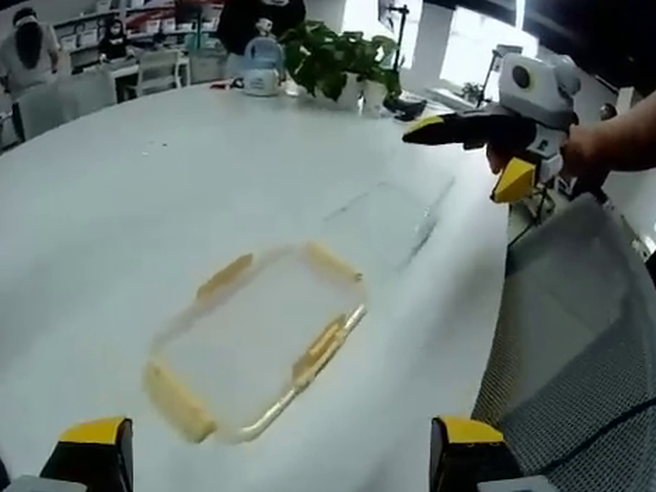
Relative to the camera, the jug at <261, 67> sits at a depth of 83 centimetres.
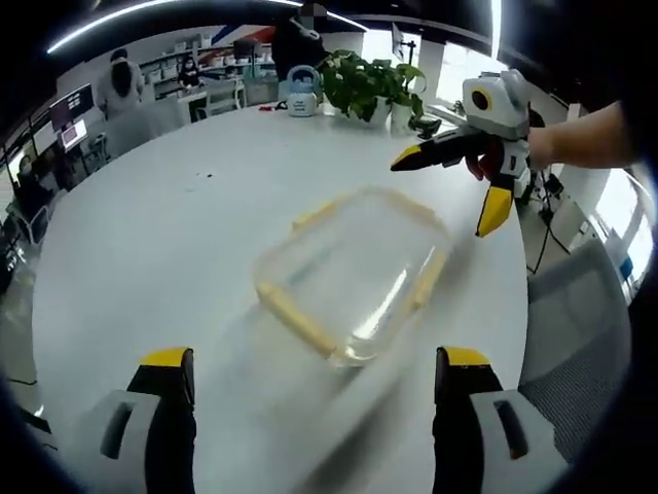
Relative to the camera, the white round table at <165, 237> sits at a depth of 25 centimetres.
